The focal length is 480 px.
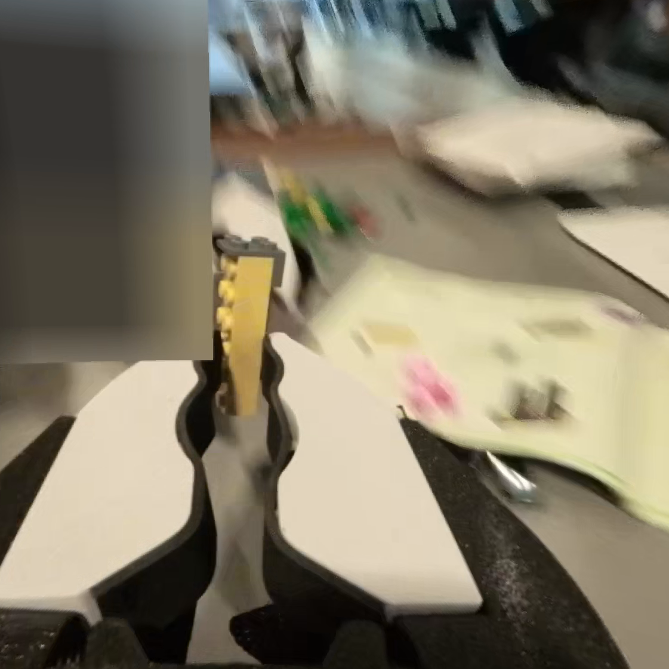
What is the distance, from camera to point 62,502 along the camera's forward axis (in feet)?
0.220

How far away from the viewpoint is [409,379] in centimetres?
30.9

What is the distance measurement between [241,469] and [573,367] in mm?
204

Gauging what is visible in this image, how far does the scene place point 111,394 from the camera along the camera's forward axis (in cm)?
9.3

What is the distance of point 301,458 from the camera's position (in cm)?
8.4

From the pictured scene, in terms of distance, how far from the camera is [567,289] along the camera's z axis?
42.3 centimetres

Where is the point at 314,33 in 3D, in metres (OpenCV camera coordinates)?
(-0.066, -0.678, 1.166)

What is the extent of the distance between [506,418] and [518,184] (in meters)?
0.351

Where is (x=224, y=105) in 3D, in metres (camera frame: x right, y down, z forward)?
(-0.163, -0.317, 0.684)

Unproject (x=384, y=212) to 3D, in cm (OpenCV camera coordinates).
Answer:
(4.2, -12.1, 52.3)

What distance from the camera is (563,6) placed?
3.252 metres

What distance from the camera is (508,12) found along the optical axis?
3.613 m

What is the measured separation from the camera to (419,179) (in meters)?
0.608

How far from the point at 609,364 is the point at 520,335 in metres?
0.050

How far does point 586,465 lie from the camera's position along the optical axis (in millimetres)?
250

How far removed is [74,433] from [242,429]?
0.598ft
